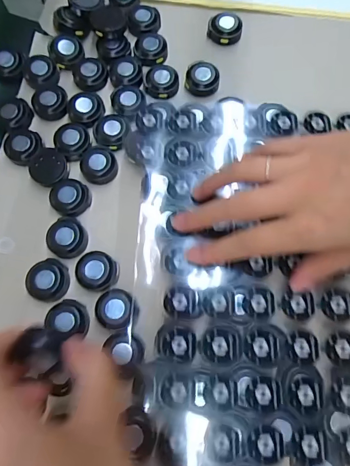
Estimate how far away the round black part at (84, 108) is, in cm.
29.6
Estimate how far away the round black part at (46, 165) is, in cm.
27.9
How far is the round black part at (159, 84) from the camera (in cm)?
30.3
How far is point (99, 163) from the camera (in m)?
0.28
